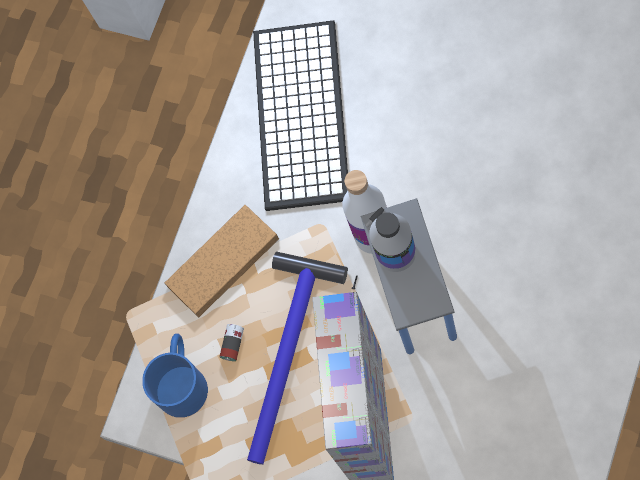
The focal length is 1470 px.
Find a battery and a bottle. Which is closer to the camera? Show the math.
Battery: pixel (231, 342), depth ≈ 215.4 cm
Bottle: pixel (392, 242), depth ≈ 189.4 cm
Compare the depths: 189.4 < 215.4
Closer to the camera: bottle
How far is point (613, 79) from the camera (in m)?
2.226
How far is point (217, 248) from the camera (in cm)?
220.5
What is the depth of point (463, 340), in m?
2.131
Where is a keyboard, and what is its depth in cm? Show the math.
Position in the image: (300, 116)
Edge pixels: (259, 119), (342, 112)
Apparent span = √((342 − 259)² + (119 − 112)²) = 83 px
Real span ≈ 13.0 cm
Depth = focal length × real span / apparent span = 1470 × 13.0 / 83 = 230.2 cm
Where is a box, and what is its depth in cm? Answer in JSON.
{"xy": [352, 388], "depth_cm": 182.7}
